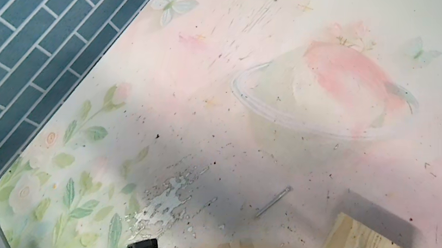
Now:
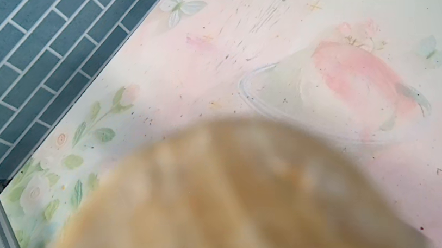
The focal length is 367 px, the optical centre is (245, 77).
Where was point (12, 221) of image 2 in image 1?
[1, 221]
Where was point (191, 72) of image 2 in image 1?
[184, 71]
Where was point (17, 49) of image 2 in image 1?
[5, 46]
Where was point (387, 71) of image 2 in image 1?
[376, 71]
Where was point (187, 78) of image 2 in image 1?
[180, 77]
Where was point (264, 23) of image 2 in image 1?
[256, 23]
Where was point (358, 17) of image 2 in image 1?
[348, 18]
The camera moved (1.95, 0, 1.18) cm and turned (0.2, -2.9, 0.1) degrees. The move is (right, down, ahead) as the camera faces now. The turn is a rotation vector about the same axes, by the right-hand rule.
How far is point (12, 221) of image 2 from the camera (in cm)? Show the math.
Same point in image 1: (1, 221)
Lens distortion: small, but non-square pixels can throw off triangulation
Estimated depth ~ 65.4 cm
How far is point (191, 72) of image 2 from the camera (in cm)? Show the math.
Same point in image 1: (184, 71)
Lens distortion: small
With the camera's turn undone = (184, 71) rotated by (-0.2, 2.9, -0.1) degrees = (203, 72)
Disparity in x = 203 - 191 = 12 px
Pixels from centre = 203 - 245 = -42 px
Depth = (focal length * move right - pixels from centre * move ahead) / disparity = (367 * 1.95 - (-42) * 1.18) / 12 = (715.65 - (-49.56)) / 12 = 765.21 / 12 = 63.8 cm
